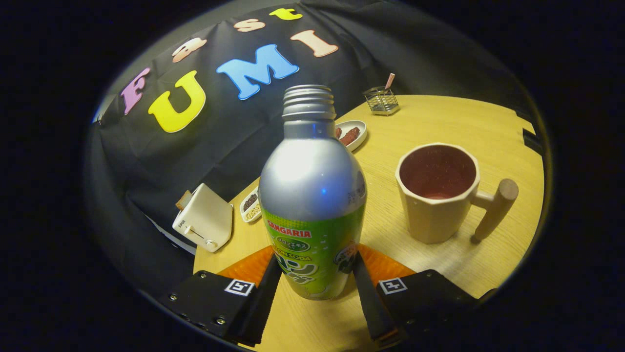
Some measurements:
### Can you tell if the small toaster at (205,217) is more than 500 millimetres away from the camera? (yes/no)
No

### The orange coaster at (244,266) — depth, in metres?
0.093 metres

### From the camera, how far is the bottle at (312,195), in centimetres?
7.2 centimetres

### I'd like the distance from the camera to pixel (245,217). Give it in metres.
0.396 metres

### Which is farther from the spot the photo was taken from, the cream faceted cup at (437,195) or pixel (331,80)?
Pixel (331,80)

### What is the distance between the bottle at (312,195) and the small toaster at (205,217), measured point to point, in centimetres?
38.3 centimetres

